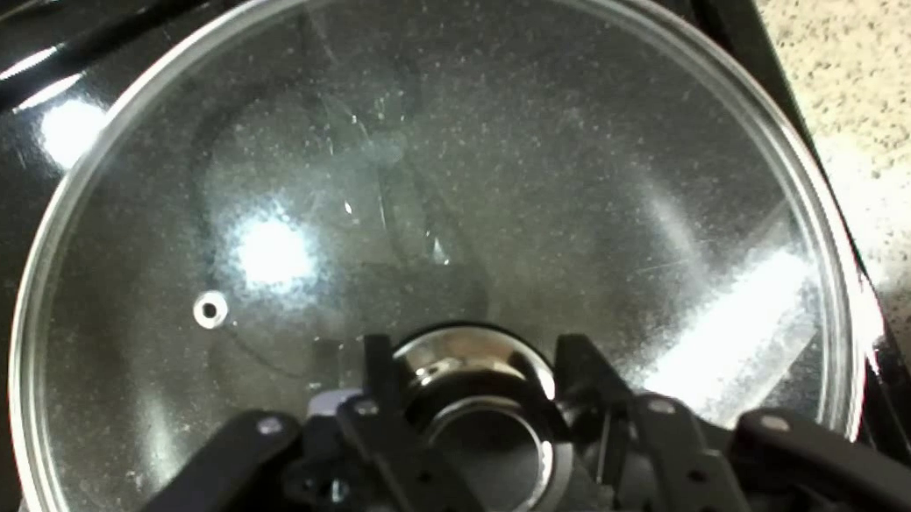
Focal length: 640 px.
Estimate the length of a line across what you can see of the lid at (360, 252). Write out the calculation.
Actual span ≈ 26.9 cm
Opposite edges: (17, 318), (813, 167)
Span in the image = √((813 - 17)² + (318 - 167)²) = 810 px
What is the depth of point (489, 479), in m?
0.17
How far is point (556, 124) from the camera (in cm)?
24.0
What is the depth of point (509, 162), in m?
0.25
